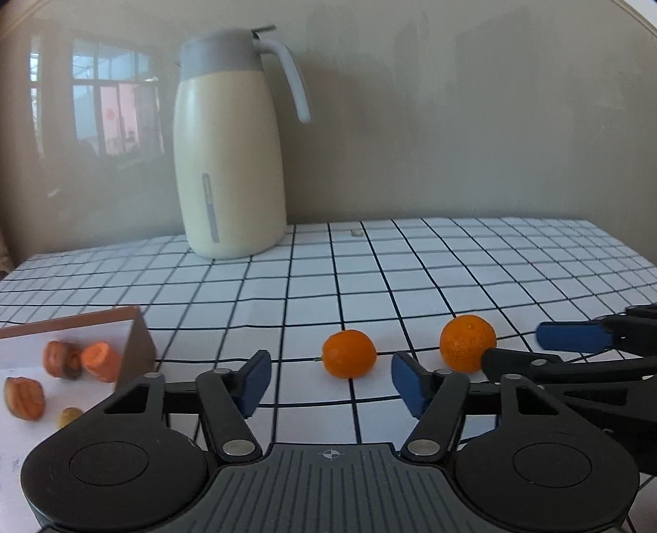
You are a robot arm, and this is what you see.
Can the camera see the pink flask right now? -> no
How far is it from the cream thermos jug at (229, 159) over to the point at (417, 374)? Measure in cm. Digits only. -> 29.4
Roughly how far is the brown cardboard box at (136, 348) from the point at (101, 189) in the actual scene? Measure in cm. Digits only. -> 40.8
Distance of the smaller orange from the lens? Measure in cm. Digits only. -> 18.7
